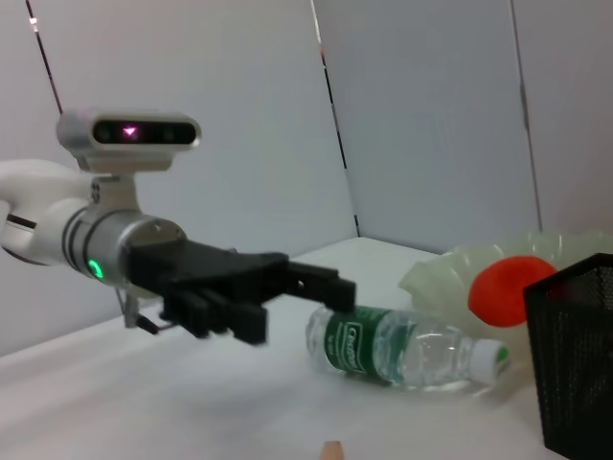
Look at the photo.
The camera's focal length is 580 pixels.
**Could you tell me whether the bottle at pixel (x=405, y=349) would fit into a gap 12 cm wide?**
yes

